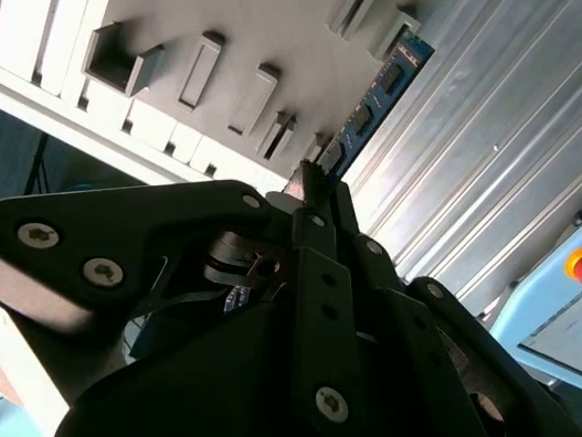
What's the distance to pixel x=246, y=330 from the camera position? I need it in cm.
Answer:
That's 8.1 centimeters.
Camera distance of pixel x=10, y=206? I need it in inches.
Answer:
Looks like 3.0 inches.
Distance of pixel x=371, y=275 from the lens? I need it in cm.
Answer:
Roughly 11.6 centimeters from the viewpoint.
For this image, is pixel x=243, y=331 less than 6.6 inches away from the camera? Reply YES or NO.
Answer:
YES
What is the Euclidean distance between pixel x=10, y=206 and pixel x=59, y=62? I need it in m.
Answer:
About 0.329 meters apart.
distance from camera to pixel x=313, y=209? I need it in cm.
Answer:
Pixel x=313, y=209 sits about 13.1 centimeters away.
